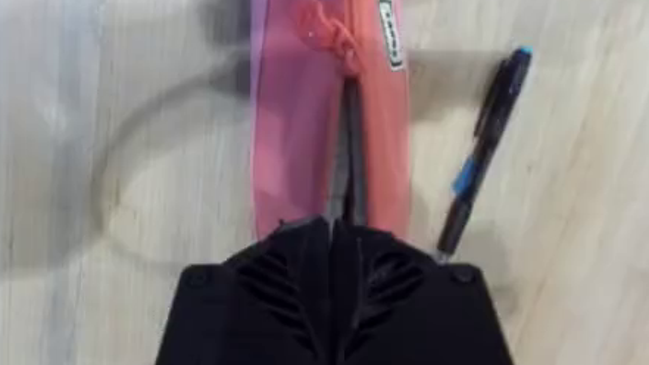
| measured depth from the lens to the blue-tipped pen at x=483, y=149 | 32.0 cm |
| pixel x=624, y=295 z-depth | 35.1 cm |
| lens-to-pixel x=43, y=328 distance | 35.3 cm |
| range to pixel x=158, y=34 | 30.9 cm |
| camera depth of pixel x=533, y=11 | 30.8 cm |
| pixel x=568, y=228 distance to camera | 34.0 cm |
